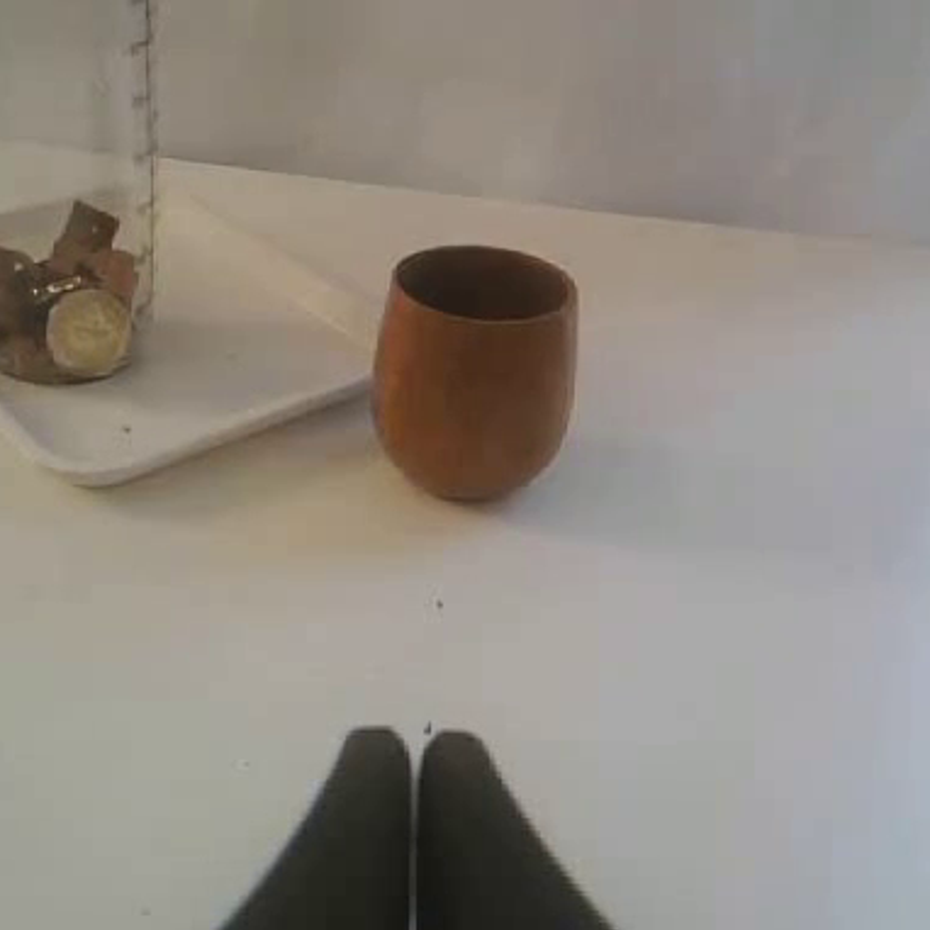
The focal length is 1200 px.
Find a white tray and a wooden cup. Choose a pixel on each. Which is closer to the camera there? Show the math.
White tray: at (254, 342), depth ≈ 53.9 cm
Wooden cup: at (478, 342), depth ≈ 39.5 cm
Comparison: 39.5 < 53.9
Closer to the camera: wooden cup
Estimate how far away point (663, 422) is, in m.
0.506
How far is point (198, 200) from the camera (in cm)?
63.8
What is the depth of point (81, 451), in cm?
45.4
